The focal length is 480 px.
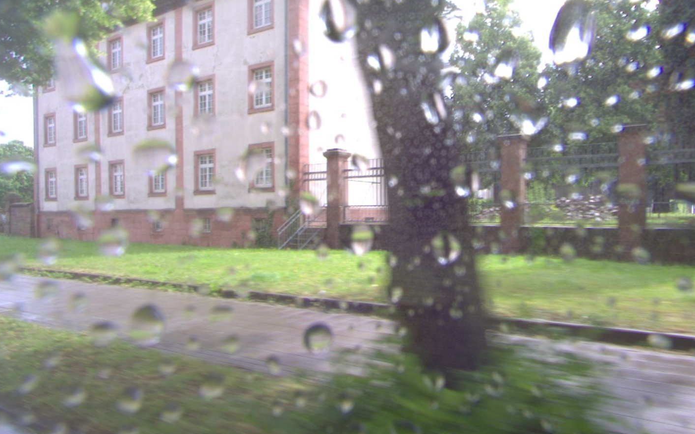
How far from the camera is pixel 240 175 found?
72.3ft

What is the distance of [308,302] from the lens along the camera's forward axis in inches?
300

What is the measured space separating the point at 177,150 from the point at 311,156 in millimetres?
8160

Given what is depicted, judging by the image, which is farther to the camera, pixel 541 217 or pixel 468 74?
pixel 541 217

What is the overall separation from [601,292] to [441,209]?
18.8 feet

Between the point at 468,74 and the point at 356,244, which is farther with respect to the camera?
the point at 356,244

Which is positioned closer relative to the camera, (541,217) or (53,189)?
(541,217)

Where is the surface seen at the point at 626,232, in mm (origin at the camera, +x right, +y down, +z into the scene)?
(7651, 412, 12564)

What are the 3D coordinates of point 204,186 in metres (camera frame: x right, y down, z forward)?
(-6.78, -1.41, 23.87)

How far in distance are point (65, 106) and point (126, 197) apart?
8.57m

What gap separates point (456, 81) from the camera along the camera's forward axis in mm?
2393

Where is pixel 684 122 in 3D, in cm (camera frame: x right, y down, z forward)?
(937, -255, 1262)

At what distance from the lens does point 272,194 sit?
68.4 feet

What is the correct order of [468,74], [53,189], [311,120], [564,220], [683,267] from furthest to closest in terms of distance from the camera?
[53,189] > [311,120] > [564,220] > [683,267] > [468,74]

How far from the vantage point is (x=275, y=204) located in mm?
20741

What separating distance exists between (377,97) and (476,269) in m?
1.02

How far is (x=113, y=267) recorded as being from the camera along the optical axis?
1241 centimetres

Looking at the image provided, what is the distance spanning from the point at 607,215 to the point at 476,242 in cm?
1262

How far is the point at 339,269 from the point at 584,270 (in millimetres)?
5219

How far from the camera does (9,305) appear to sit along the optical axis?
28.1 ft

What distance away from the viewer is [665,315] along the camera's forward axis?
542 centimetres

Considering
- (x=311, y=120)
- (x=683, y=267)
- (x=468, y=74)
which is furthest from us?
(x=311, y=120)

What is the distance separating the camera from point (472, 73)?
2407mm
